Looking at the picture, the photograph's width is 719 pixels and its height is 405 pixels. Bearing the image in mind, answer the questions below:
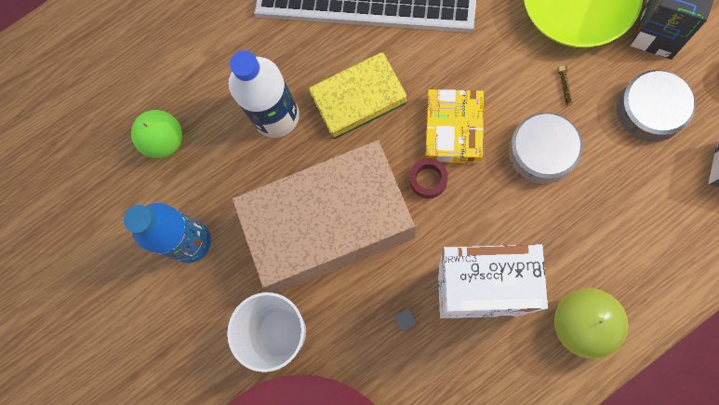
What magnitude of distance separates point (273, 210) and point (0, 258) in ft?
1.29

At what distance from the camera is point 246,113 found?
704mm

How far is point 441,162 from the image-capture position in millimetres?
742

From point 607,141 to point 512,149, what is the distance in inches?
5.11

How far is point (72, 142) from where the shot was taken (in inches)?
31.51

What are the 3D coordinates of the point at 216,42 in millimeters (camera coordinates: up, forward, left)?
(223, 815, 200)

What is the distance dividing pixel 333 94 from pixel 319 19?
123 mm

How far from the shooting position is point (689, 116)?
0.69 m

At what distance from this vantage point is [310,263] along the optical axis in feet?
2.13

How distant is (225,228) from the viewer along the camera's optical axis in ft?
2.46

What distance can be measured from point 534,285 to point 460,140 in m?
0.25

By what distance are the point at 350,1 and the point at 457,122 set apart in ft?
0.75

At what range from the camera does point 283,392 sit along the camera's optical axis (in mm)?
679

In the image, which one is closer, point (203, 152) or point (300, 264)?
point (300, 264)

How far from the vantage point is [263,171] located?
2.505 ft

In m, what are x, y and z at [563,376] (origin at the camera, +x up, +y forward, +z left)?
(-0.204, 0.667, -0.239)

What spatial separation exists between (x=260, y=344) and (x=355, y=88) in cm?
34.3

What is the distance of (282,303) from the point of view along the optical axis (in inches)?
26.41

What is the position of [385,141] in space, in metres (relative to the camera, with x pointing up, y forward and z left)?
(0.079, 0.757, -0.034)
